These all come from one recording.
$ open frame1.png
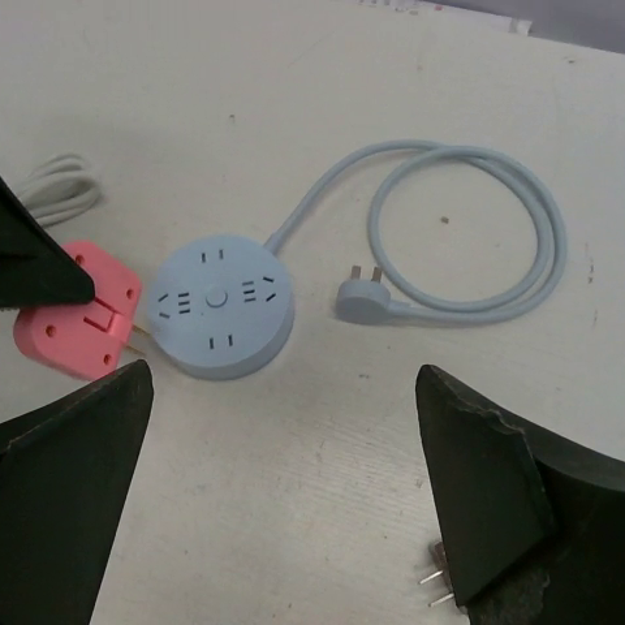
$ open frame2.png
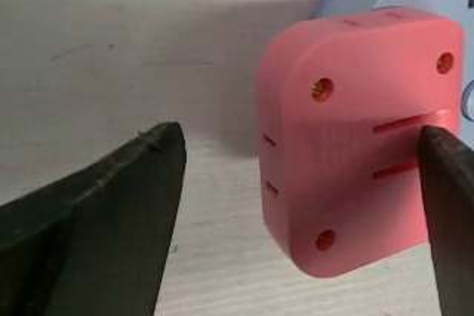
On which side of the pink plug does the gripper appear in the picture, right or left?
left
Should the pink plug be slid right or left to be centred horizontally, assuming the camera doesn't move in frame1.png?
right
